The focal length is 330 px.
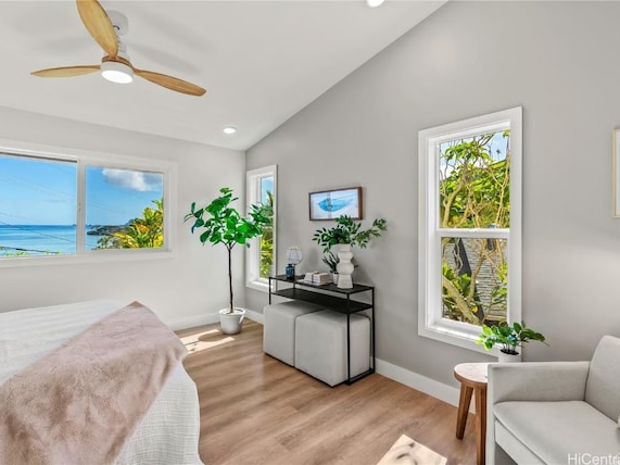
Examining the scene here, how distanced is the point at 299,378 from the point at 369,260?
124 cm

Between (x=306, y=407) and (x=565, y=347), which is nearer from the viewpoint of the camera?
(x=565, y=347)

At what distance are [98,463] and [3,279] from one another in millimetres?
2775

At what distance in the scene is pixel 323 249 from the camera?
11.8 ft

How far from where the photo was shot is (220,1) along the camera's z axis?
224 cm

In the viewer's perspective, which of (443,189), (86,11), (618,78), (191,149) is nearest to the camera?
(86,11)

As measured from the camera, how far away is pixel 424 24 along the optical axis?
268cm

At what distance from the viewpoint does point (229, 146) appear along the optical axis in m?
4.51

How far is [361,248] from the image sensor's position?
316 centimetres

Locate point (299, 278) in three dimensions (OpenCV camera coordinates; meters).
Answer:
(-0.12, 0.50, 3.59)

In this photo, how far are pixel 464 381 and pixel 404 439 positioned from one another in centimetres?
54

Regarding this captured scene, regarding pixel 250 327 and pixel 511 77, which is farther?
pixel 250 327

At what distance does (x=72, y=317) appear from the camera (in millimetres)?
2452

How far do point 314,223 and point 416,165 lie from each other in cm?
136

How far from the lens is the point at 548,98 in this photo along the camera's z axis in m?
2.06

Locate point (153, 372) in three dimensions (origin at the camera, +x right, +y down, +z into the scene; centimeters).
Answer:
(-76, 68, 161)

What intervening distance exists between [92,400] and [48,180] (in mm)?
2968

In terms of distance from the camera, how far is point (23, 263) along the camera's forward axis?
10.4ft

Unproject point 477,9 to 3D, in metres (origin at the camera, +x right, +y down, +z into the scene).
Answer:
(1.20, -1.61, 2.39)

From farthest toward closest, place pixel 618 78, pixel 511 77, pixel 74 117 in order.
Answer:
pixel 74 117 > pixel 511 77 > pixel 618 78

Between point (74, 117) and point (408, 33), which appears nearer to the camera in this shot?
point (408, 33)

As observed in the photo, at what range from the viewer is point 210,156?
4427 millimetres

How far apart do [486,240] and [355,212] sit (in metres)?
1.16
